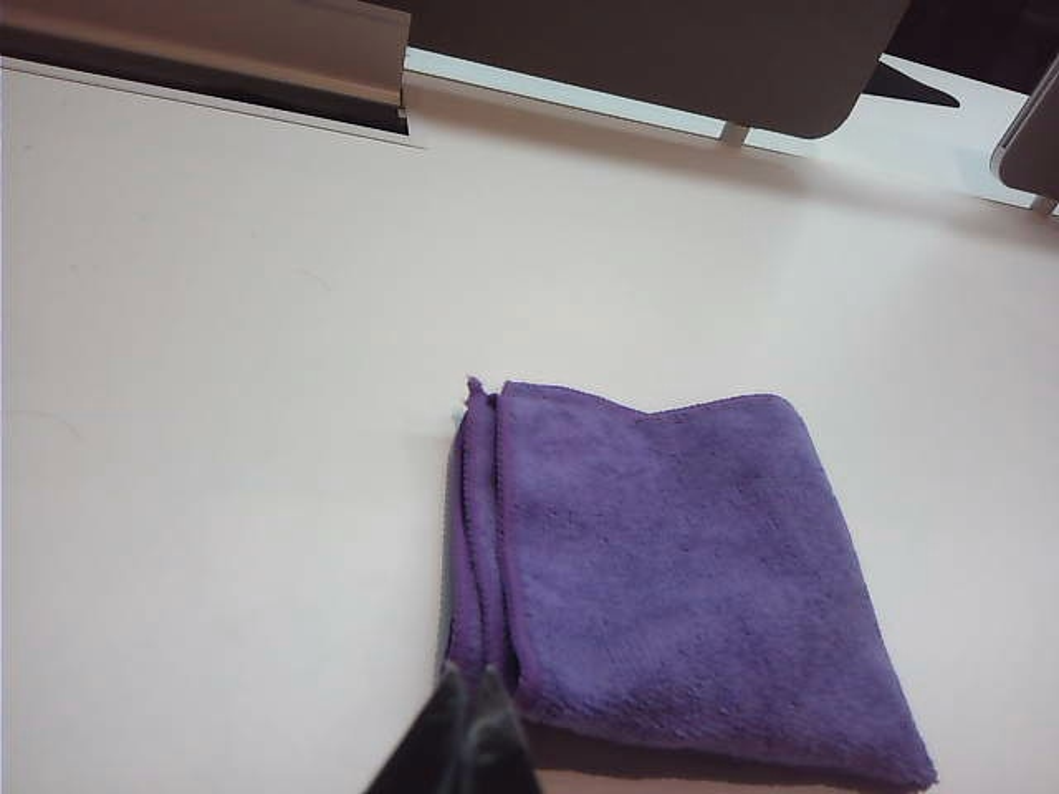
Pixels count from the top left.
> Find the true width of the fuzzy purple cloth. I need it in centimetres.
14.2 cm.
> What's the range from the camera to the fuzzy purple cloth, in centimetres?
24.6 cm.
